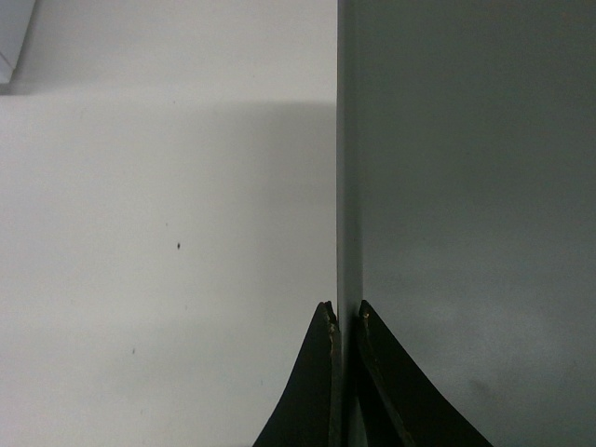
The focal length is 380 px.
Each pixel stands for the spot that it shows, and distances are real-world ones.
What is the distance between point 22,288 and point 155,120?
0.14m

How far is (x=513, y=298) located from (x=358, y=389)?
0.183ft

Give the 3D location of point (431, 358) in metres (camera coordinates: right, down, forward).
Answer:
(0.034, 0.035, 0.103)

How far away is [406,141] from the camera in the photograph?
0.13 m

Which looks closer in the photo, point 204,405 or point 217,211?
point 204,405

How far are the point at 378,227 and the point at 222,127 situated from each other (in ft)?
0.65

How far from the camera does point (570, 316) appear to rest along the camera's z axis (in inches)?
4.36

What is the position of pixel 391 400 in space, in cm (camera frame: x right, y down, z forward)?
(1.5, 3.1, 6.9)

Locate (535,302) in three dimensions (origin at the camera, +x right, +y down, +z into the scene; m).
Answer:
(0.067, 0.021, 0.111)

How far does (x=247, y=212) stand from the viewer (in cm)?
25.3

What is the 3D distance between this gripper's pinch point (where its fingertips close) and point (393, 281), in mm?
21

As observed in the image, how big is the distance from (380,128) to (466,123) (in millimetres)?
29

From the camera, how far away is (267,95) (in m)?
0.29

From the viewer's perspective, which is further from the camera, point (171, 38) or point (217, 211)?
point (171, 38)

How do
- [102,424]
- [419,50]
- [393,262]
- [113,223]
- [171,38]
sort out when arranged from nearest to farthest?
[393,262], [419,50], [102,424], [113,223], [171,38]

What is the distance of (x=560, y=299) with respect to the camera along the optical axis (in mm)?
112

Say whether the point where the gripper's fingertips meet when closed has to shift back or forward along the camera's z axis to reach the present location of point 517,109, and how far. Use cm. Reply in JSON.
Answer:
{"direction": "forward", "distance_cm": 3.0}

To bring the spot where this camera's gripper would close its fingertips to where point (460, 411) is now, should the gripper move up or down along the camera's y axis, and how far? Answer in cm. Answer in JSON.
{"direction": "down", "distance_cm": 2.4}

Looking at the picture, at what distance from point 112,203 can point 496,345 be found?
23.9 centimetres

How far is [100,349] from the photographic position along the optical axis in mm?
211

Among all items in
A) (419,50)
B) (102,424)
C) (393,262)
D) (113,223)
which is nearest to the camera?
(393,262)

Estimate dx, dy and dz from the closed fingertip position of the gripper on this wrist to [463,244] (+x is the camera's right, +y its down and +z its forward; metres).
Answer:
(0.038, -0.019, 0.014)

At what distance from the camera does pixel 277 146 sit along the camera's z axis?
27.4cm

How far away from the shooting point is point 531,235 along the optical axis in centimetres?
11.7

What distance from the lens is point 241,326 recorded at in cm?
22.6

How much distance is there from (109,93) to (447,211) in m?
0.28

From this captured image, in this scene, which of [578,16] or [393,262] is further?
[578,16]
